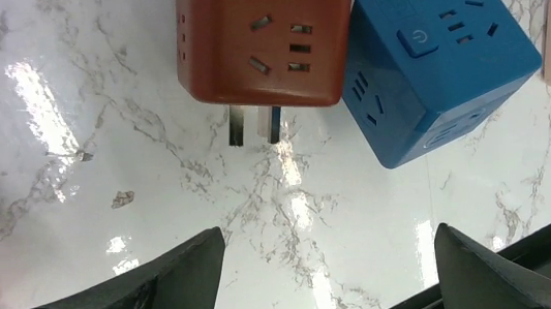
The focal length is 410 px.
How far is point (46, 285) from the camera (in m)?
0.183
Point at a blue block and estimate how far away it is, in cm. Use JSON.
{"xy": [440, 52], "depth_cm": 15.3}
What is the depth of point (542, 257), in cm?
34.7
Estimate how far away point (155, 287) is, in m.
0.093
